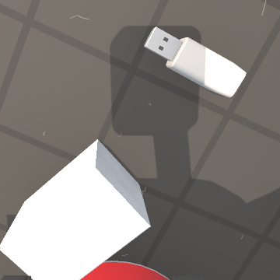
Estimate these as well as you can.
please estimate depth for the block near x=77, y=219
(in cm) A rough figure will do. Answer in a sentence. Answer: I'd estimate 10 centimeters.
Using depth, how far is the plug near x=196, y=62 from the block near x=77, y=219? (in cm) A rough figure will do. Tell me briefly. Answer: Looks like 7 centimeters.
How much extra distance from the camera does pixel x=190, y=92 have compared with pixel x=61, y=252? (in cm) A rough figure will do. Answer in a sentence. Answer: Pixel x=190, y=92 is farther by 3 centimeters.
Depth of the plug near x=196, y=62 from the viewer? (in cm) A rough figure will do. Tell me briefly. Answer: Somewhere near 12 centimeters.
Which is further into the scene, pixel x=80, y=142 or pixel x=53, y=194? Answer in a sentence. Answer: I think pixel x=80, y=142.
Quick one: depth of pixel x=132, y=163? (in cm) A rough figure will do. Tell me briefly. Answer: Maybe 14 centimeters.
